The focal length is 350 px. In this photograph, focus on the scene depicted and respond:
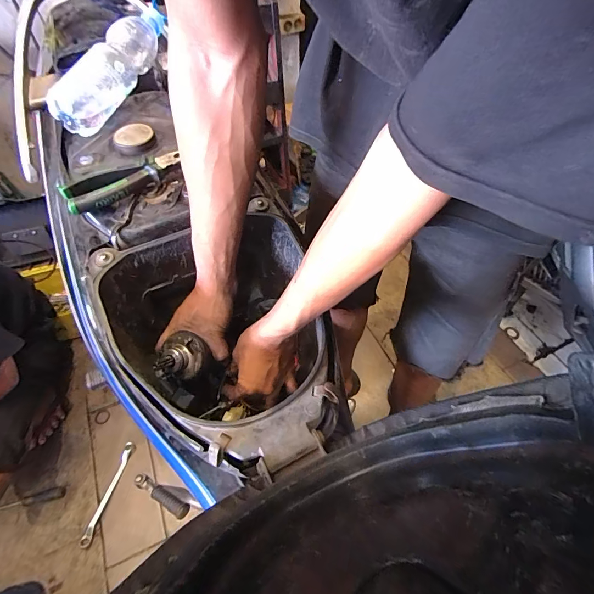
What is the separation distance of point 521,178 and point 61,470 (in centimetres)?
129.9

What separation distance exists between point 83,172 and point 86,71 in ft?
0.49

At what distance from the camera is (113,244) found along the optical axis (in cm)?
41.7

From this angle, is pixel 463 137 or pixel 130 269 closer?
pixel 463 137

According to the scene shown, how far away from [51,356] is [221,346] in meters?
0.88

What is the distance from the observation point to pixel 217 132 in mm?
313

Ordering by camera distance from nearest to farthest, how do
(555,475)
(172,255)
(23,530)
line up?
(555,475)
(172,255)
(23,530)

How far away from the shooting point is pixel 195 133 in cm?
31.7

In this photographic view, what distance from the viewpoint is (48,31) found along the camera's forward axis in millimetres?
602

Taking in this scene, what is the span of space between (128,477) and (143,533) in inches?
6.07

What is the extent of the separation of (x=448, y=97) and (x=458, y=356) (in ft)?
1.64

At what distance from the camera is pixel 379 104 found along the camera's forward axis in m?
0.38

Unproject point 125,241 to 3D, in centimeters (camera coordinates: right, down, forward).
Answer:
(-21.1, -6.8, 42.6)

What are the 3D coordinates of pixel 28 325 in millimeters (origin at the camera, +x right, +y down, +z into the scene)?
(-721, 77, 929)

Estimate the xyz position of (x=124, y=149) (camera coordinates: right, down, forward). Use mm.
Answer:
(-245, -210, 492)

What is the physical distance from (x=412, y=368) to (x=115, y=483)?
0.90 meters

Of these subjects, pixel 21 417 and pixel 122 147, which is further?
pixel 21 417

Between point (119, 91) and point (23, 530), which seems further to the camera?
point (23, 530)

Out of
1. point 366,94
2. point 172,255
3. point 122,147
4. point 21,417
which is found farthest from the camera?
point 21,417

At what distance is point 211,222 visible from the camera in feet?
1.25

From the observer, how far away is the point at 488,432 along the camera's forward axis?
0.706ft

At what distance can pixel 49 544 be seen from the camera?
90.6 centimetres

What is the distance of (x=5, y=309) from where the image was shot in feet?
2.70
